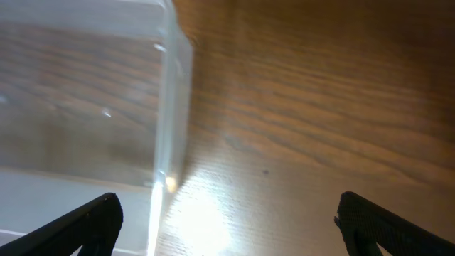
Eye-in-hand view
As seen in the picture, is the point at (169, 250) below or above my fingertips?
Below.

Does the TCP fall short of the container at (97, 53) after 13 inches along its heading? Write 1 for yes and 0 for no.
0

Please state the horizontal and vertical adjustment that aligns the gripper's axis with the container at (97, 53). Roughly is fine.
0.14 meters left / 0.04 meters up.

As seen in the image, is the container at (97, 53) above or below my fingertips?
Above.

